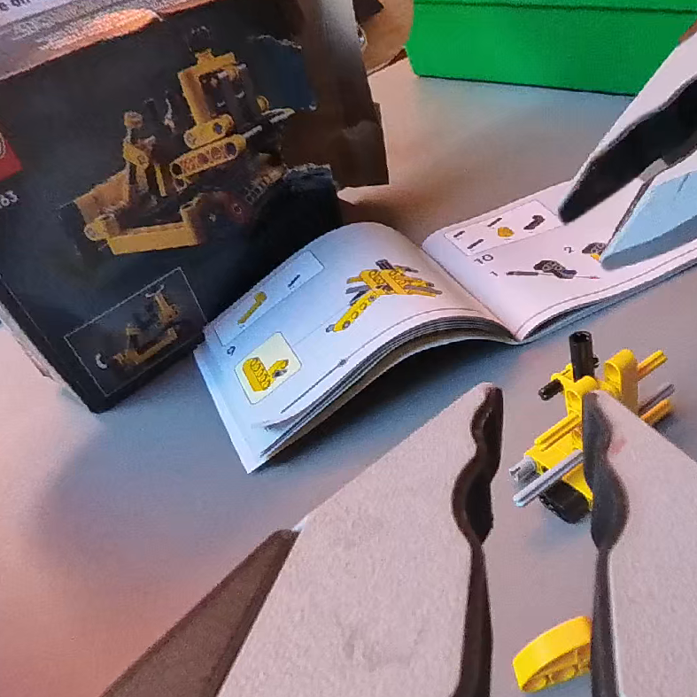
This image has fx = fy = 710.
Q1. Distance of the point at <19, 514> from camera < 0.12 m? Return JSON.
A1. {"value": false}

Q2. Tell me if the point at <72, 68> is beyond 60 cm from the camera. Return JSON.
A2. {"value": false}

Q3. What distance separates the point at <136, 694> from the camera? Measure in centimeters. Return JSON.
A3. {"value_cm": 7.7}

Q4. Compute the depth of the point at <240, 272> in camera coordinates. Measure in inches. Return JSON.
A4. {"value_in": 14.0}

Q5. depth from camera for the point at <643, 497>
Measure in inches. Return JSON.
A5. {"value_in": 3.6}

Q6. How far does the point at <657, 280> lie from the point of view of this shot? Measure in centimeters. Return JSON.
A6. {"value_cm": 29.2}

